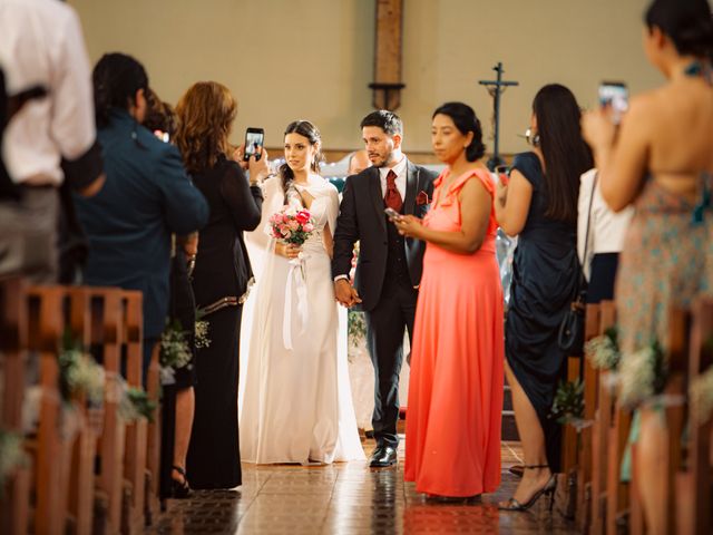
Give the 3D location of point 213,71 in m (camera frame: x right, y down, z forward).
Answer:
(-1.55, -2.11, 13.38)

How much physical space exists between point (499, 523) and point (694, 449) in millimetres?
1972

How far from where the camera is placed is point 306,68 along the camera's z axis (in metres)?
13.4

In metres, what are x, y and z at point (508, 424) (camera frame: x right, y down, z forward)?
(0.94, 0.97, 7.68)

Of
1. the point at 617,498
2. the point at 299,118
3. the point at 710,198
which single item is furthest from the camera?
the point at 299,118

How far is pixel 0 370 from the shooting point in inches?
118

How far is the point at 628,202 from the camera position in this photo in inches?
139

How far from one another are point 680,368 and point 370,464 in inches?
134

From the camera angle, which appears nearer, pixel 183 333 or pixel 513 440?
pixel 183 333

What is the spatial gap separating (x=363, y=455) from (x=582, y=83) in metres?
7.54

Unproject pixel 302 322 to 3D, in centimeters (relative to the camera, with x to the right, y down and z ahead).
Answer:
(-29, 30, 668)

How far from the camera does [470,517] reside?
4996mm

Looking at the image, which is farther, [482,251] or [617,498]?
[482,251]

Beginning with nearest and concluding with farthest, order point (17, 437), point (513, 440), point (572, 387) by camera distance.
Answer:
point (17, 437)
point (572, 387)
point (513, 440)

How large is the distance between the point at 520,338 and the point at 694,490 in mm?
2340

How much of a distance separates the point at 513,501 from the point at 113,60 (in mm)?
2424

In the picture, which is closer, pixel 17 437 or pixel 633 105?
pixel 17 437

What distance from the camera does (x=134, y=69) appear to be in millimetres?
4469

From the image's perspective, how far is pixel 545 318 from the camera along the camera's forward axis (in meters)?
5.27

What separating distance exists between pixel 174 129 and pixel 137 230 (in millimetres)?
952

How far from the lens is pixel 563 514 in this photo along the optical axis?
5.02 metres

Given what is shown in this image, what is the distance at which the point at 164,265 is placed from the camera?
14.8 ft

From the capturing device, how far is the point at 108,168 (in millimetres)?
4375
